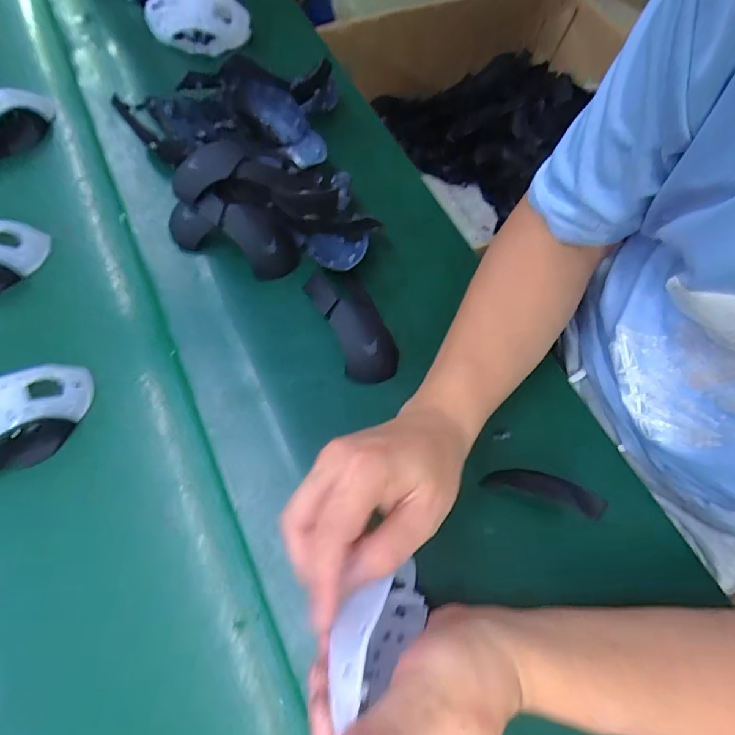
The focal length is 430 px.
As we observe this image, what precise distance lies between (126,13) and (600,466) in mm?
883

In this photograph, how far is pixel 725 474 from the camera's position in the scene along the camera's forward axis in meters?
0.294

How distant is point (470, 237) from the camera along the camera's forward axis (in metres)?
0.699

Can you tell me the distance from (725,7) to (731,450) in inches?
9.59

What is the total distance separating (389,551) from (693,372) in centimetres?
26.7

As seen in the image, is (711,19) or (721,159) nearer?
(711,19)

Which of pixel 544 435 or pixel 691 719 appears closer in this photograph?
pixel 691 719

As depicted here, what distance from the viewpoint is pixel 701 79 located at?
21.1cm

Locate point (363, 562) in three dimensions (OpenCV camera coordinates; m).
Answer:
(-0.002, 0.106, 0.233)

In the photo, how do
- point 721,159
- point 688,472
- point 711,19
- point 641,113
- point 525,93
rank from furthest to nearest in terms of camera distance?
point 525,93
point 688,472
point 641,113
point 721,159
point 711,19

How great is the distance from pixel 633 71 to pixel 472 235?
0.446m

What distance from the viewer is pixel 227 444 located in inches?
13.61

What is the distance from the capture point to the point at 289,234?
41.5cm

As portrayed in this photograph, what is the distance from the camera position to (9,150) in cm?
48.8

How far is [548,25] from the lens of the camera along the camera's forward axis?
0.691 m

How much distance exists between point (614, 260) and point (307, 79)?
0.369 m

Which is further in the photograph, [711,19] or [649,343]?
[649,343]

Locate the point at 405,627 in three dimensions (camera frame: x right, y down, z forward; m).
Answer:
(0.024, 0.163, 0.269)

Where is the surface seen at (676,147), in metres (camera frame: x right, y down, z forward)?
(0.173, -0.123, 0.240)

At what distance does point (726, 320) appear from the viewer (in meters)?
0.267

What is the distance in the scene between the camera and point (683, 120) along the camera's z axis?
0.750 feet

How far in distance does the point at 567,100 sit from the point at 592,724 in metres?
0.821

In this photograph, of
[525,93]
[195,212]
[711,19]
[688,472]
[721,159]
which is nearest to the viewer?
[711,19]
